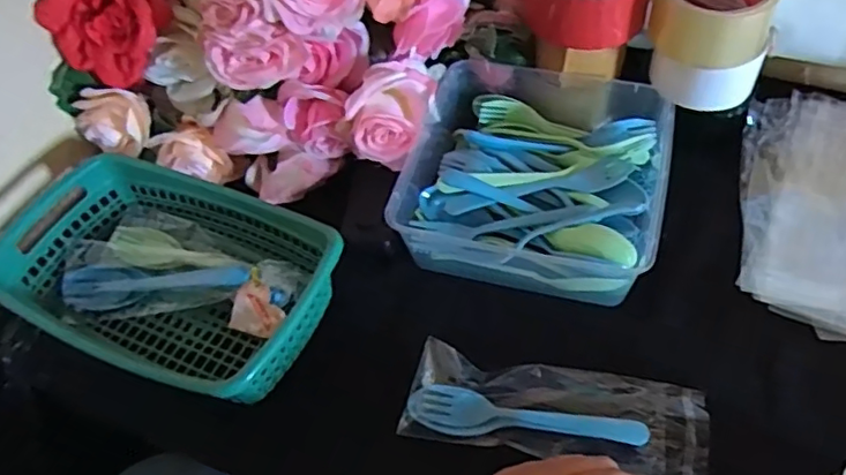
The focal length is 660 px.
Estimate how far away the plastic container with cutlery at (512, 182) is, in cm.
55.7
